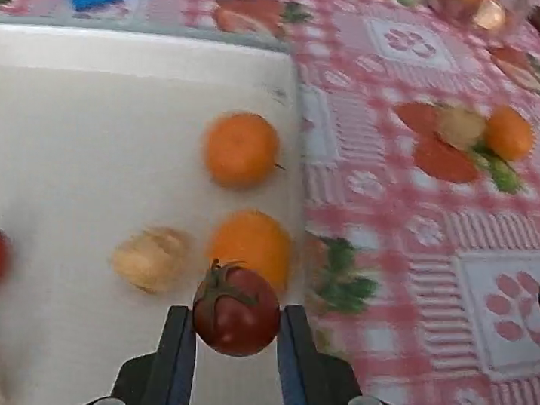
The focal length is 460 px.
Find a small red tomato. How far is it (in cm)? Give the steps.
Pixel: (234, 308)
Opposite edges: (223, 353), (251, 270)
Size in the image = sqrt((251 - 223)^2 + (353 - 270)^2) = 88 px
Actual size: about 2.2 cm
Distance from the camera = focal length * actual size / size in the image = 460 * 2.2 / 88 = 11.5 cm
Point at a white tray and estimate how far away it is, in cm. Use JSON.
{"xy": [62, 137], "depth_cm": 23.4}
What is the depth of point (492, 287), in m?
0.205
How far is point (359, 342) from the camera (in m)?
0.183
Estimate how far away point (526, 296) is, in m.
0.203
